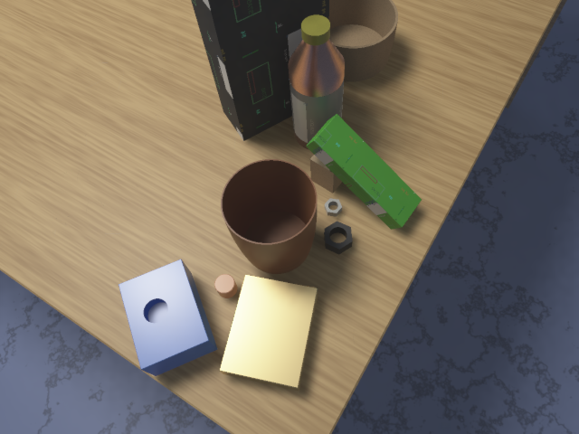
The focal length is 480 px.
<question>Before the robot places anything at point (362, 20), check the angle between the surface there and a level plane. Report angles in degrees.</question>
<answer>85</answer>
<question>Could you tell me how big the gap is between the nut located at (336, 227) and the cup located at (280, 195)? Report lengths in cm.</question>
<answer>1.4</answer>
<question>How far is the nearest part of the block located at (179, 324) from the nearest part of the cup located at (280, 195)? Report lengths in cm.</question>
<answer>6.3</answer>
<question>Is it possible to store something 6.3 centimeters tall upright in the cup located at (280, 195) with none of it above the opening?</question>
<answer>yes</answer>
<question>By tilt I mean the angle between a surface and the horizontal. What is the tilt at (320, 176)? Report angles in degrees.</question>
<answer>90</answer>
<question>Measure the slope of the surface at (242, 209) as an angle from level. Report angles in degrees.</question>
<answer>85</answer>
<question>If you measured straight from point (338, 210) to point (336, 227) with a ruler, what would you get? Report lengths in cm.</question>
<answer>2.7</answer>
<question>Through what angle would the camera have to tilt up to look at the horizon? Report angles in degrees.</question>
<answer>64</answer>
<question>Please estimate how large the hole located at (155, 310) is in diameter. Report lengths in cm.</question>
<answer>2.7</answer>
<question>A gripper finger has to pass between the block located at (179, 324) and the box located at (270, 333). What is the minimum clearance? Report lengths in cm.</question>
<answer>1.3</answer>
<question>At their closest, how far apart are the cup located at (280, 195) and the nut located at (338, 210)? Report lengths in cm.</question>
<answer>2.8</answer>
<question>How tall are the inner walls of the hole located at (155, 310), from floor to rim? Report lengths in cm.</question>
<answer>1.5</answer>
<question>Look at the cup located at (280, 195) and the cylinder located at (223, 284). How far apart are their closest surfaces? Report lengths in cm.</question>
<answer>2.7</answer>
